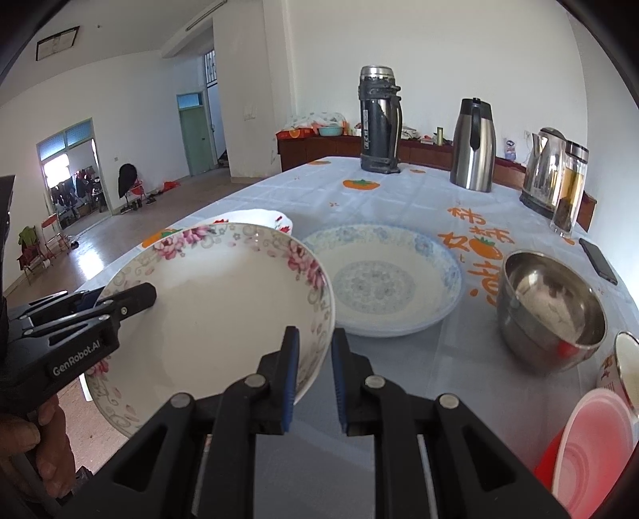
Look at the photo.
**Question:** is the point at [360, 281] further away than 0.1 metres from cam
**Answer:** yes

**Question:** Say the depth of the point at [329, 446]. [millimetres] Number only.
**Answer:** 120

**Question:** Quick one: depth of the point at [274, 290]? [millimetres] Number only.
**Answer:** 168

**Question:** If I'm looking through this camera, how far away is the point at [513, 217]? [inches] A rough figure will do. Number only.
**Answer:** 15

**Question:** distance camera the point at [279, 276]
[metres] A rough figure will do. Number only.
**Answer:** 0.17

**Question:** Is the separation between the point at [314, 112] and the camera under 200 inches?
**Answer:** yes

